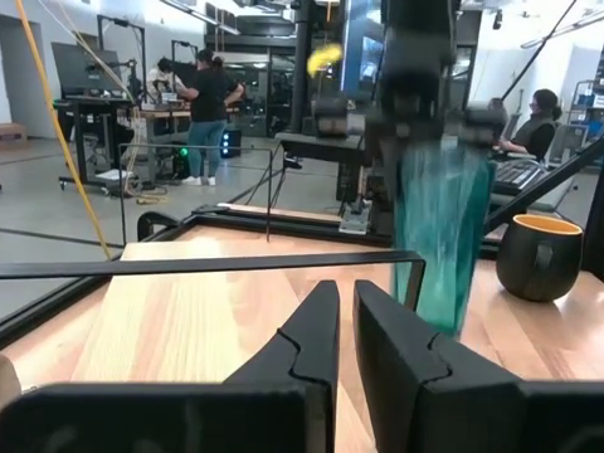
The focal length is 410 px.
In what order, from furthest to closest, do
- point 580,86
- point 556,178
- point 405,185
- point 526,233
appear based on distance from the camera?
point 580,86 → point 556,178 → point 526,233 → point 405,185

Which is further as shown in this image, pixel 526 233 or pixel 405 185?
pixel 526 233

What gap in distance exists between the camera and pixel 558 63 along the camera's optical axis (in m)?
3.963

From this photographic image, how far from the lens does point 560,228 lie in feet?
1.873

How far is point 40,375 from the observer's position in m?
0.361

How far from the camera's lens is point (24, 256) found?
2.766m

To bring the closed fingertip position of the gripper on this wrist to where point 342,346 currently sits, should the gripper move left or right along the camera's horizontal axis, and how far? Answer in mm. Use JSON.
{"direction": "right", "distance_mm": 32}

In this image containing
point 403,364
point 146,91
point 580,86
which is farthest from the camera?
point 146,91

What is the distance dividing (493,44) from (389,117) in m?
4.432

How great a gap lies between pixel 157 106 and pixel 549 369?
470.0 centimetres

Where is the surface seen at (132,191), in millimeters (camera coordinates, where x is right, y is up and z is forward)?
(-1855, 379, 4490)

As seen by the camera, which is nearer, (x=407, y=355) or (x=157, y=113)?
(x=407, y=355)

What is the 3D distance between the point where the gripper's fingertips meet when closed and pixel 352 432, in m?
0.193

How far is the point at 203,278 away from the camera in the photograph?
471 millimetres

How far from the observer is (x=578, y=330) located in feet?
1.627

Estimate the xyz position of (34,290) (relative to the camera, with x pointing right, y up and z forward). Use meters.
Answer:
(-1.489, -0.354, 2.272)

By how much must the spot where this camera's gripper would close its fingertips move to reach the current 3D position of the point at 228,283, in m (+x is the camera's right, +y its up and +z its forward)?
(-0.096, -0.045, 0.356)

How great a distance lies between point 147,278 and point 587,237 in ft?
2.326

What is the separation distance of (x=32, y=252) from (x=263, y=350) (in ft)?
11.008

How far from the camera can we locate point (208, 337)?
0.358 meters

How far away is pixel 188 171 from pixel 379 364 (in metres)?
4.928

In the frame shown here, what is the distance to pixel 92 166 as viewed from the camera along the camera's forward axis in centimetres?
452.0

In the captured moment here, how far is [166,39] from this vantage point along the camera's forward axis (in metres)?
4.934

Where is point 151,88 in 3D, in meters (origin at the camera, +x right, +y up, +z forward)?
(-1.645, 1.508, 4.479)

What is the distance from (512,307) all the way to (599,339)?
0.101 metres

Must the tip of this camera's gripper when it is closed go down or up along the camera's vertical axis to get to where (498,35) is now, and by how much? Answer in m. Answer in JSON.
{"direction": "up", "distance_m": 1.911}

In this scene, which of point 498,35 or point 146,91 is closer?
point 498,35
